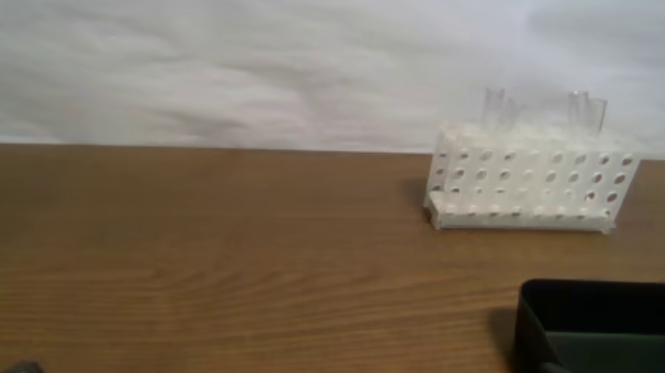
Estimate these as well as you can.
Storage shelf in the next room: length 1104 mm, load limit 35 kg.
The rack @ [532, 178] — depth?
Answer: 47.8 cm
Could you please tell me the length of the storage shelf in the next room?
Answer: 1104 mm
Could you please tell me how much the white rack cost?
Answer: I can't tell its price from the photo
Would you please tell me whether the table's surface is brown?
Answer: Yes, the table's surface is brown.
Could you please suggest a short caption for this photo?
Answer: Lab items on a wooden table
